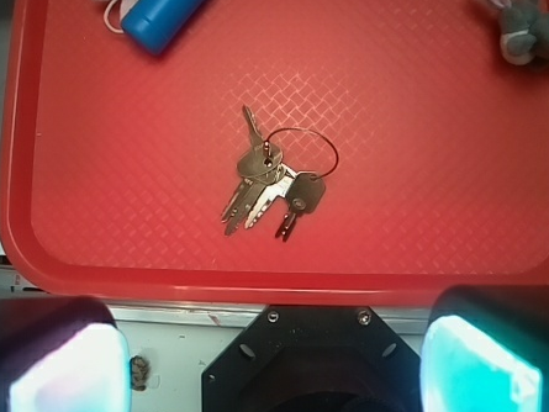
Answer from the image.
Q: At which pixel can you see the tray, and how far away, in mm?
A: (72, 244), 293 mm
